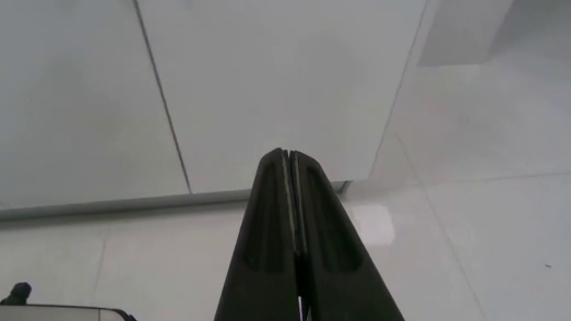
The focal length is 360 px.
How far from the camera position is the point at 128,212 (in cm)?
79.9

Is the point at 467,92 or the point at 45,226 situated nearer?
the point at 45,226

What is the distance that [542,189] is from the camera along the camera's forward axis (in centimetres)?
88.6

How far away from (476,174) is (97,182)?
869mm

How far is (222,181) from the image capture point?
70.3 centimetres

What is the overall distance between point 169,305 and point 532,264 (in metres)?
0.741

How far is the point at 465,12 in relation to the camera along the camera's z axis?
1111mm

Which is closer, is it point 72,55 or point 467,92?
point 72,55

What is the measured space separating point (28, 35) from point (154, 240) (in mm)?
468

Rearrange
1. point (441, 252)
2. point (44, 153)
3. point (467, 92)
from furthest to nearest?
1. point (467, 92)
2. point (441, 252)
3. point (44, 153)

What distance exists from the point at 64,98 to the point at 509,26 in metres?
1.502

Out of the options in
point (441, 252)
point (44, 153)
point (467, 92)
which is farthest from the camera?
point (467, 92)

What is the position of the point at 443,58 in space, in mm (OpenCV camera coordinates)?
(524, -337, 1220)

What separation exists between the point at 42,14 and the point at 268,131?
1.166 feet

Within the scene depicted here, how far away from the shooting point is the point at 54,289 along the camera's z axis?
26.61 inches

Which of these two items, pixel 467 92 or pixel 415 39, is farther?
pixel 467 92

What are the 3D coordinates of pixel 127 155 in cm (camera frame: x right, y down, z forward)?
(-27.9, -0.8, 61.1)

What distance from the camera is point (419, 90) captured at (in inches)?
43.97

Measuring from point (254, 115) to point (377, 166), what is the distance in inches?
17.32

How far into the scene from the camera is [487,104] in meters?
1.084

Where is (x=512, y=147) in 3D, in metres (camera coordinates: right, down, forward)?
(0.598, -0.032, 0.972)

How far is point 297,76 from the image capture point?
540 millimetres

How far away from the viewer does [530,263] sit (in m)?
0.755
